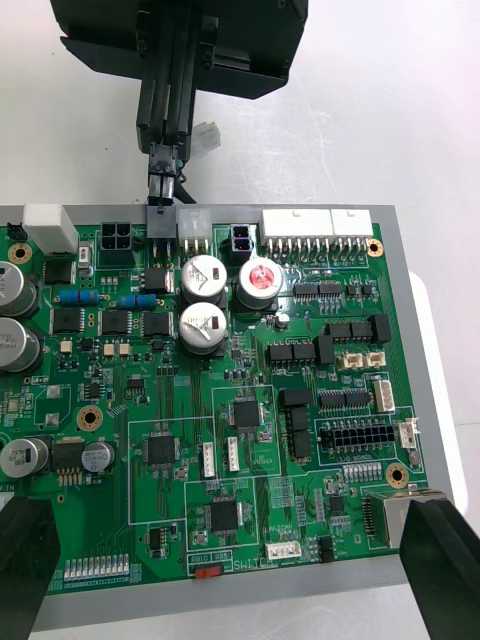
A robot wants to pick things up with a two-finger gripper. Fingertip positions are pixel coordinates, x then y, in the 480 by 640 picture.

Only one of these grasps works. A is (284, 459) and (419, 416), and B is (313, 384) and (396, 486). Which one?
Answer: A

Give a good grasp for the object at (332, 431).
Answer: [[293, 447], [411, 423]]

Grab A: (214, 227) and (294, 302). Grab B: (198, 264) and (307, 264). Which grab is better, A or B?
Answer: A

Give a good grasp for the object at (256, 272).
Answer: [[234, 212], [268, 332]]

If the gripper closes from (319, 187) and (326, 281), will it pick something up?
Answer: Yes

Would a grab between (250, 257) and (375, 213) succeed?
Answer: No

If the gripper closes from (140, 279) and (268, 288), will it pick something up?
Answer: No

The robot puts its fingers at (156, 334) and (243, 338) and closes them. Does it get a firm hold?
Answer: Yes

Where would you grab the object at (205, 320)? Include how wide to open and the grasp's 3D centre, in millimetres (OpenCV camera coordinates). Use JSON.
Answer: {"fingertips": [[190, 241], [207, 388]], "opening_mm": 62, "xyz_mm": [-14, -4, 158]}

